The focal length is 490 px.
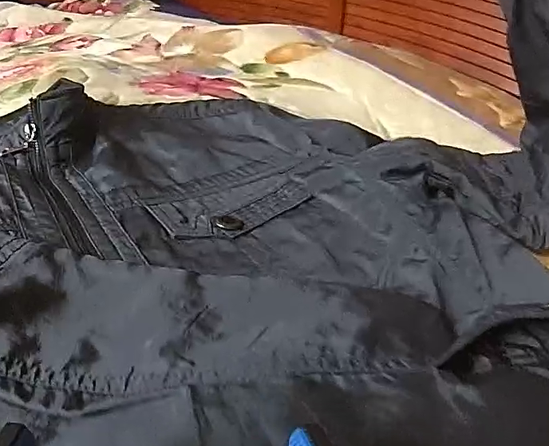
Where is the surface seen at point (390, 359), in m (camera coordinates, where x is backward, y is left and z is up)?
(-0.191, -0.049, -0.053)

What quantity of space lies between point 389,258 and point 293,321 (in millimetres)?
89

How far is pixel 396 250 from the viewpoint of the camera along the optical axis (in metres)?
0.280

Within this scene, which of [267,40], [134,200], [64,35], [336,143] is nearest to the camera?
[134,200]

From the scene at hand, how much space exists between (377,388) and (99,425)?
102 millimetres

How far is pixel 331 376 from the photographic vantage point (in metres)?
0.178

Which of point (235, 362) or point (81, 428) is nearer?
point (81, 428)

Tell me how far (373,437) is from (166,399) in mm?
74

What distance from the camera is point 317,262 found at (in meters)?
0.267

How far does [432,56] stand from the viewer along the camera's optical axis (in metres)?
0.837

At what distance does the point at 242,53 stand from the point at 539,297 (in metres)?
0.535

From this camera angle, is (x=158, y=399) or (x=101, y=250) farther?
(x=101, y=250)

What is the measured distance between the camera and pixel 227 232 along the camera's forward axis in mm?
281

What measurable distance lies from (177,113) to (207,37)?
1.198 ft

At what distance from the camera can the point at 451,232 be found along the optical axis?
303mm

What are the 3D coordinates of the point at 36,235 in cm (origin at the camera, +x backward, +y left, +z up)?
(-24.4, 12.8, -0.4)

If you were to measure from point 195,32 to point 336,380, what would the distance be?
70.5 cm

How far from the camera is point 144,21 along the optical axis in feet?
2.828

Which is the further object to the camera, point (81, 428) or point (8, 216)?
point (8, 216)

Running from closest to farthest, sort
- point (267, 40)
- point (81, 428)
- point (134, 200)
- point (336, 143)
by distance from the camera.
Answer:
point (81, 428), point (134, 200), point (336, 143), point (267, 40)

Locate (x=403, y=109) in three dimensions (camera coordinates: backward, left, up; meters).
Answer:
(-0.538, -0.149, 0.131)

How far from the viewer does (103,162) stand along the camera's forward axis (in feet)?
1.101

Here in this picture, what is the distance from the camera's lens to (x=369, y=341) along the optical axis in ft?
0.660
